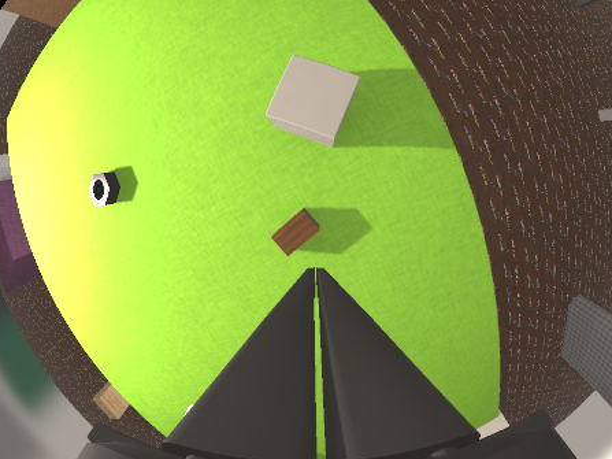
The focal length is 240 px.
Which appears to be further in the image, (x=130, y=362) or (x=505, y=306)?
(x=505, y=306)

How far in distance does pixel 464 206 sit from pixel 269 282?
21.8 cm

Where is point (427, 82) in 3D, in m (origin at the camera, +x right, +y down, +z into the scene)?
(0.477, -0.595, 0.774)

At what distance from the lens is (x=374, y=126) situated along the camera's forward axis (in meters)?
0.205

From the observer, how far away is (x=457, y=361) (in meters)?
0.254

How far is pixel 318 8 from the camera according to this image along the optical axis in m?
0.180

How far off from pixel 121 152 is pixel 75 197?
122 mm

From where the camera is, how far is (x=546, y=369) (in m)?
1.046

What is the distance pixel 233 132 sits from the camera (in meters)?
0.214

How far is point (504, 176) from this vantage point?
2.693ft

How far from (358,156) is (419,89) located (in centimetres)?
9.5

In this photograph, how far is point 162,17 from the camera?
0.184 m

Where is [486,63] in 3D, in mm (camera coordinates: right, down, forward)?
(803, -772, 713)

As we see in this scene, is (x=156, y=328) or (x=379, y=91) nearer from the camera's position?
(x=379, y=91)

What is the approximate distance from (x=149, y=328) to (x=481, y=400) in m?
0.551

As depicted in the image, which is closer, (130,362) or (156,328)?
(156,328)

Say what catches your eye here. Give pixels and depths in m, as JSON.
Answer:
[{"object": "nut", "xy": [110, 188], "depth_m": 0.215}, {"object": "block", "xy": [296, 232], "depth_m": 0.210}]

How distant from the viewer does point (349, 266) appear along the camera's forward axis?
23.5cm
